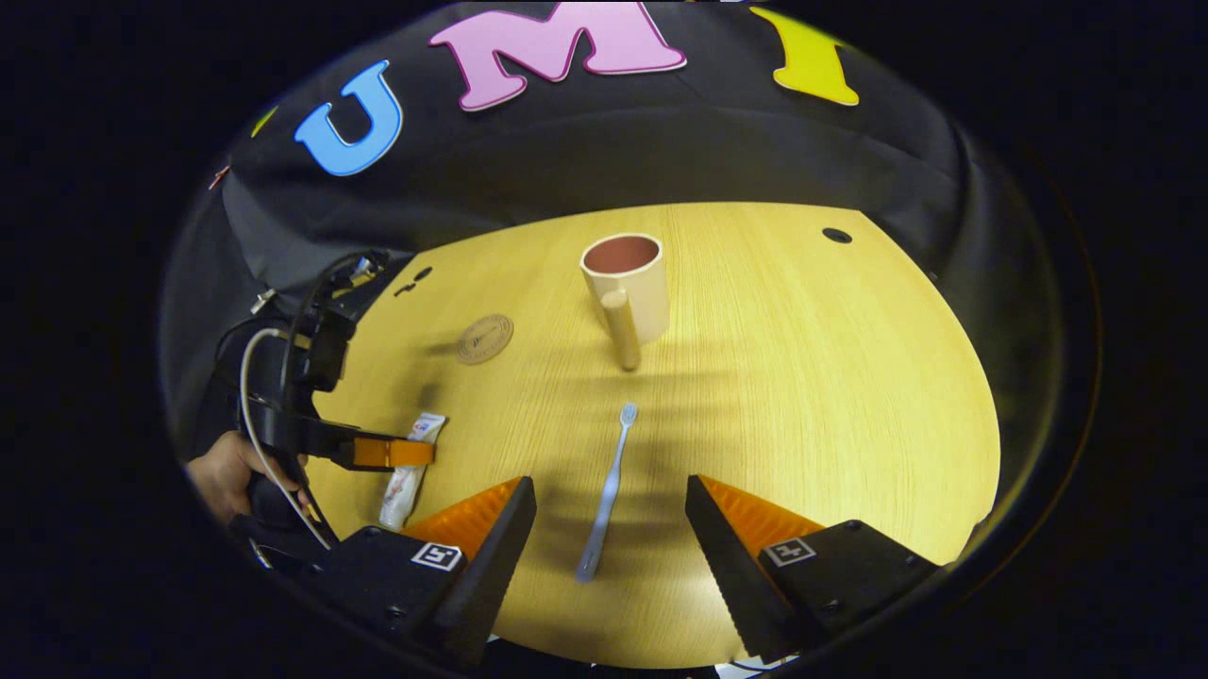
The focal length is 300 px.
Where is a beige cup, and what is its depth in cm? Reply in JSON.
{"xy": [623, 265], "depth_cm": 31.3}
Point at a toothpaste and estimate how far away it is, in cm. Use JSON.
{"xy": [409, 474], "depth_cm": 23.6}
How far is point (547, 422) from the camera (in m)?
0.280
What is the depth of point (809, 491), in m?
0.168
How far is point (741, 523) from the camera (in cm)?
8.9
